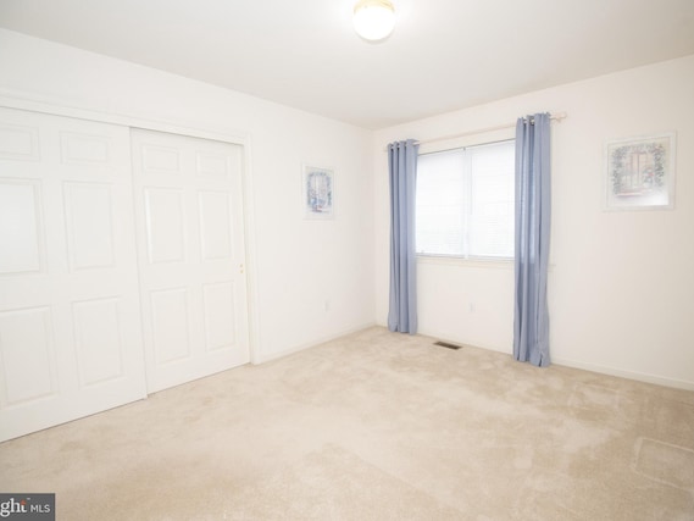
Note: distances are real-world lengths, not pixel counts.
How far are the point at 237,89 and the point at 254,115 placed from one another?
0.26 m

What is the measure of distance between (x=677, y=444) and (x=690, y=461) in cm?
17

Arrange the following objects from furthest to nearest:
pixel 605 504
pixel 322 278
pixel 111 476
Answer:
1. pixel 322 278
2. pixel 111 476
3. pixel 605 504

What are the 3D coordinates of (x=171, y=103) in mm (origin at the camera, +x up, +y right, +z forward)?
(1284, -1426, 3017)

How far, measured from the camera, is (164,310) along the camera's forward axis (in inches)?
124

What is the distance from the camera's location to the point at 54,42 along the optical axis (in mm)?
2495

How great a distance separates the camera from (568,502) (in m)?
1.71

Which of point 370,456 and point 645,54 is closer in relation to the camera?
point 370,456

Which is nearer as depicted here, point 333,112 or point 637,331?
point 637,331

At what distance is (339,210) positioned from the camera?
14.5ft

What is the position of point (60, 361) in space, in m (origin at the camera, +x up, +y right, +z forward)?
(-0.71, -2.00, 2.62)

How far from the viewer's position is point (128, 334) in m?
2.91

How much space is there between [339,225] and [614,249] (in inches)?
110

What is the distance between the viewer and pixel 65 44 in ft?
8.31

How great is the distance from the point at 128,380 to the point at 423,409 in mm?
2297

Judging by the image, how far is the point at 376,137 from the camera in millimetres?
4820

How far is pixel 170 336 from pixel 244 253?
100cm

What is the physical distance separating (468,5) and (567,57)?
117cm

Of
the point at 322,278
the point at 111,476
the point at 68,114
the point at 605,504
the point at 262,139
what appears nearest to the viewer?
the point at 605,504

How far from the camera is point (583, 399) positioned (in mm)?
2708

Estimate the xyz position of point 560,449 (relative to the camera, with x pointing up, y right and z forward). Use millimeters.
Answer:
(-1127, 1276, 2112)

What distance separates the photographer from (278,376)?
3.37 meters

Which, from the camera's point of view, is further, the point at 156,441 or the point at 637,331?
the point at 637,331
